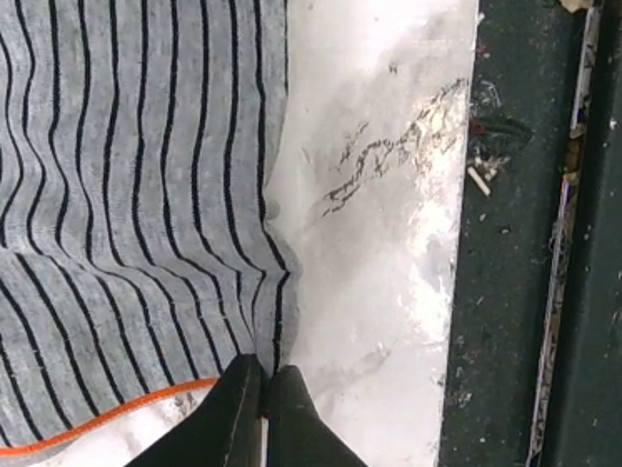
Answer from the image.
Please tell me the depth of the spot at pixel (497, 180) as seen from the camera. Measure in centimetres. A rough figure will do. About 17 centimetres.
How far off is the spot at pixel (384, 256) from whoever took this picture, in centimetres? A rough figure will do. Roughly 16 centimetres.
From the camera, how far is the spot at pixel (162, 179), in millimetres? The depth is 147 millimetres.
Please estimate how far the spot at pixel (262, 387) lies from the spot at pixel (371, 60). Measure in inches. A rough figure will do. ~3 inches
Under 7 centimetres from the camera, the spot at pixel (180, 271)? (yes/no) no
